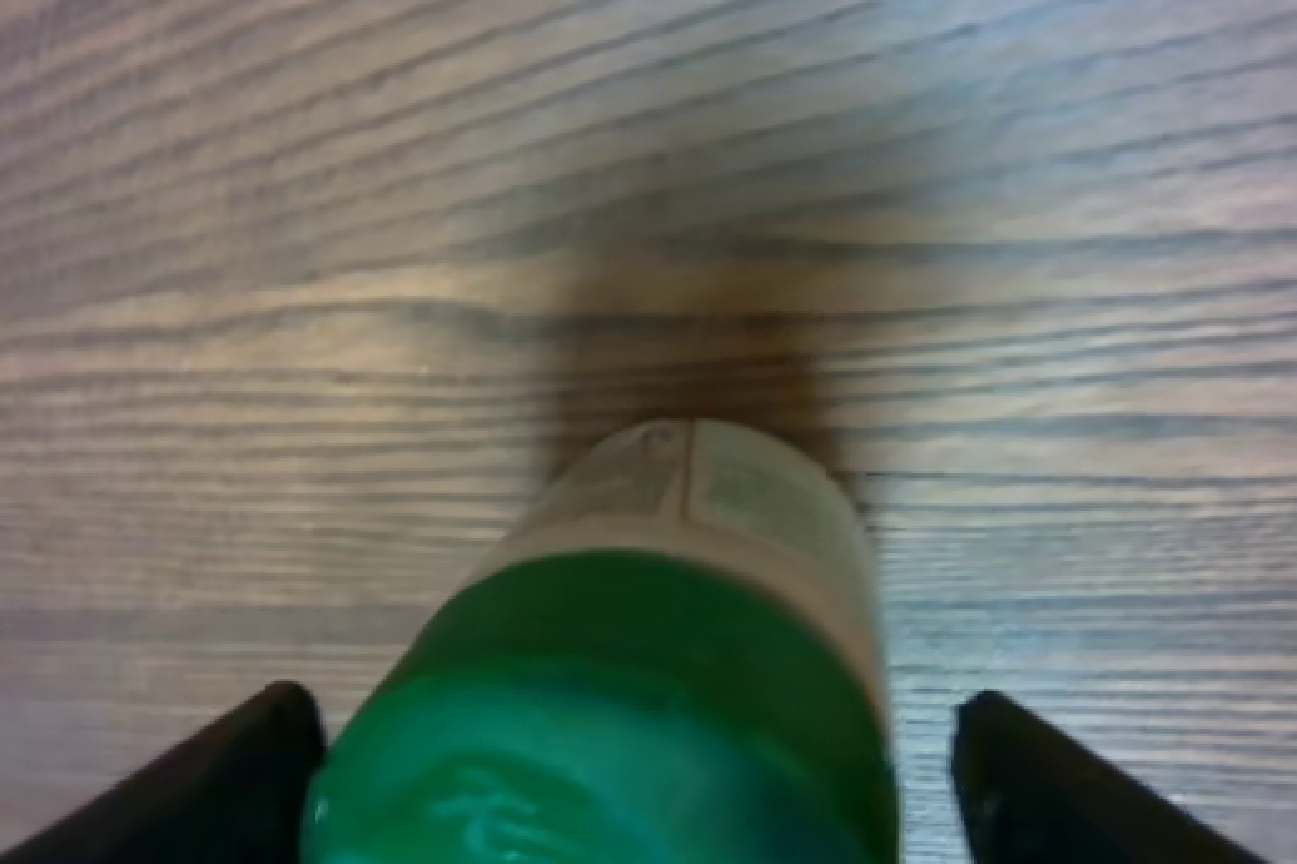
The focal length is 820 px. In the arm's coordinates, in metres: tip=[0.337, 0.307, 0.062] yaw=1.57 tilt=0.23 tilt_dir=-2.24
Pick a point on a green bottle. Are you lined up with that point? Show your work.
Green bottle: at (642, 712)
Where the gripper would land: (723, 514)
Gap right in the image ≈ 0.003 m
Gap up in the image ≈ 0.018 m (measured parallel to the ground, though from here the point appears below the landing spot)
Image right, in the arm's axes = (cos(yaw), sin(yaw)) = (cos(1.57), sin(1.57)) = (0.001, 1.000)
Image up, in the arm's axes = (-sin(yaw), cos(yaw)) = (-1.000, 0.001)
Move = gap right · image right + gap up · image up = 0.003 · (0.001, 1.000) + 0.018 · (-1.000, 0.001) = (-0.018, 0.003) m
Goal = tip + move = (0.337, 0.307) + (-0.018, 0.003) = (0.319, 0.310) m
Length of the move = √((-0.018)² + 0.003²) = 0.018 m
Lined up (within 0.02 m)? 0.018 < 0.02, so yes
